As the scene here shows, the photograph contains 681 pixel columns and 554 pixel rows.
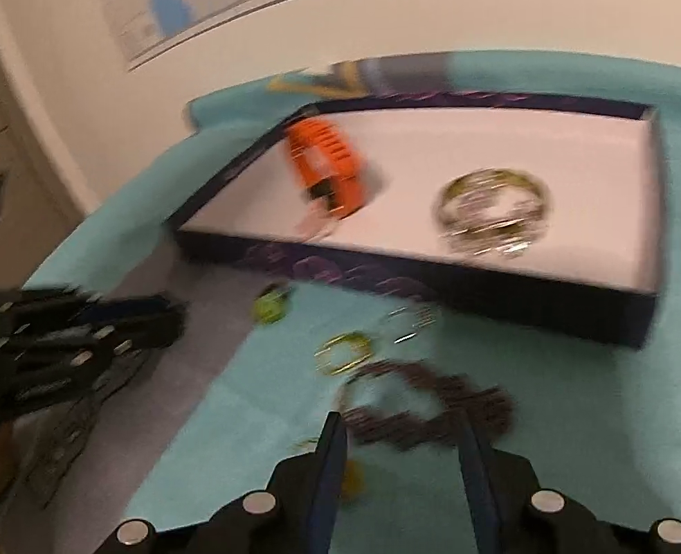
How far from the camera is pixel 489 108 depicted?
28.7cm

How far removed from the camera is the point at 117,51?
658 mm

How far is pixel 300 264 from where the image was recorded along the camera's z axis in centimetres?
22.1

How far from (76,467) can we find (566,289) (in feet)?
0.85

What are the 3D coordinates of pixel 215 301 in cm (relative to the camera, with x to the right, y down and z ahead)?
(-7.6, 1.4, 25.1)

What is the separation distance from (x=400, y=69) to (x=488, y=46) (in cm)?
9.0

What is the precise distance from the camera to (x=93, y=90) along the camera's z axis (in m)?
0.81

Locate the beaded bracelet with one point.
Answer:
(431, 405)

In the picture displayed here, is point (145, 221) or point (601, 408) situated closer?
point (601, 408)

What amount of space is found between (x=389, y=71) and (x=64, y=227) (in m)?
1.33

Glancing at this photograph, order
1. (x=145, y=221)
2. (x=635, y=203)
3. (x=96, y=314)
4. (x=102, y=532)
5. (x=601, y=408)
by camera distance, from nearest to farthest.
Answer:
(x=601, y=408)
(x=102, y=532)
(x=635, y=203)
(x=96, y=314)
(x=145, y=221)

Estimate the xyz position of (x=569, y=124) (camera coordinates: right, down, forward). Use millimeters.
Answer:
(157, -112, 255)

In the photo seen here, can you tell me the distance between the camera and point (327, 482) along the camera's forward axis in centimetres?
8.5

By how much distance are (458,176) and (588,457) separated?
192 millimetres

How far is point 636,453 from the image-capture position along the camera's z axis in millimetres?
107

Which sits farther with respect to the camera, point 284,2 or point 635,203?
point 284,2

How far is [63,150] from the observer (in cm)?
115.7

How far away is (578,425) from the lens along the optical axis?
124 millimetres
